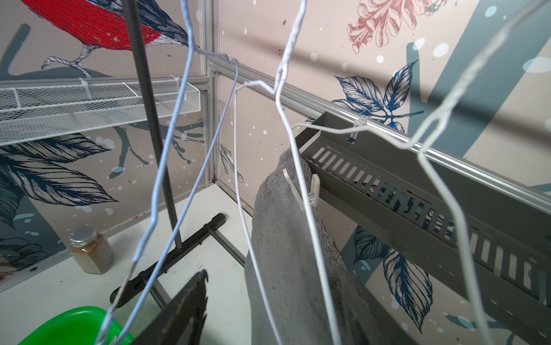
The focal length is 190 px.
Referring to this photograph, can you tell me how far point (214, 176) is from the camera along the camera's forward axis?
81.5 cm

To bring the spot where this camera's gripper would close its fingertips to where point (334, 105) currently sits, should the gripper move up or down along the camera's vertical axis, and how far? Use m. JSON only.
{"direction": "up", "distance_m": 0.169}

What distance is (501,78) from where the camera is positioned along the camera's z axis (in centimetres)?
26.1

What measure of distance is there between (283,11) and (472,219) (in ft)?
1.604

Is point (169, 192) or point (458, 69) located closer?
point (458, 69)

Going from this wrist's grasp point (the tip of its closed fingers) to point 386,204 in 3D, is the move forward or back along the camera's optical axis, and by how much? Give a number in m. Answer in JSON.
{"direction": "forward", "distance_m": 0.210}

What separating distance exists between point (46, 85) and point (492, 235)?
2.497ft

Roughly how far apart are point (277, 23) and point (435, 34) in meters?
0.298

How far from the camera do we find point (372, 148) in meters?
0.341

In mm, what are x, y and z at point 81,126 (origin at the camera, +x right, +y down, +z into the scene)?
(-360, -76, 361)

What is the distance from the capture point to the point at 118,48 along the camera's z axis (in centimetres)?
42.9

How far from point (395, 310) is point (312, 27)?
0.642 meters

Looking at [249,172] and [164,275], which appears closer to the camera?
[164,275]

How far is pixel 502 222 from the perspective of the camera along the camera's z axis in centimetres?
26.4

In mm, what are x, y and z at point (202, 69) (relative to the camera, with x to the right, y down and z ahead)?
(-217, -284, 584)

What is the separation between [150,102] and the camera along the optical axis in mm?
304

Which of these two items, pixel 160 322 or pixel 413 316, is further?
pixel 413 316

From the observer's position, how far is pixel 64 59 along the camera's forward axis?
0.379 metres

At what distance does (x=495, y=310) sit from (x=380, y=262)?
26.6cm

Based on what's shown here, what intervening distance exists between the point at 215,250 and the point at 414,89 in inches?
22.93

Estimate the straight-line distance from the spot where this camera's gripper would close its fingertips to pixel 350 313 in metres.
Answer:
0.035

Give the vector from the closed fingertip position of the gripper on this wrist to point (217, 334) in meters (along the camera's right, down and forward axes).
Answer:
(-0.124, 0.281, 0.324)

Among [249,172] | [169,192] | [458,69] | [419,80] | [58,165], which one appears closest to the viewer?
[458,69]

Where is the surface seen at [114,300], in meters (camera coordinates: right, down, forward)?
(-0.335, 0.253, 0.404)

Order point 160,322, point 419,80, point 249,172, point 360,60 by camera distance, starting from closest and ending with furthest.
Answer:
point 160,322 → point 419,80 → point 360,60 → point 249,172

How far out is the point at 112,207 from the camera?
1.907ft

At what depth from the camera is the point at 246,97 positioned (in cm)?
57.0
